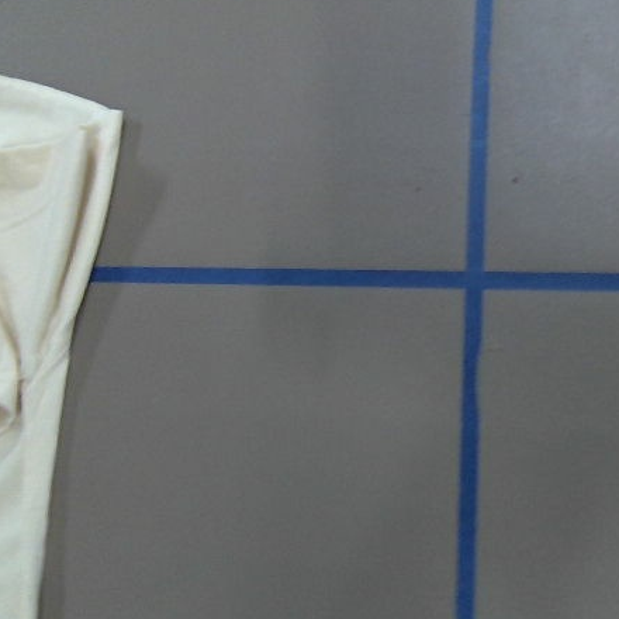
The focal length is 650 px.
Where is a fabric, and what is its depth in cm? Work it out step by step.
Location: (34, 148)
Endpoints: (37, 85), (37, 616)
Size in pixels = 616 - 85 = 531 px
Actual size: about 32.2 cm
Distance from the camera = focal length * actual size / size in pixels = 650 * 32.2 / 531 = 39.4 cm
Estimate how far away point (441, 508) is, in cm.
33.7
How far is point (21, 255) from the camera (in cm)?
39.9
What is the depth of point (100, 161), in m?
0.400
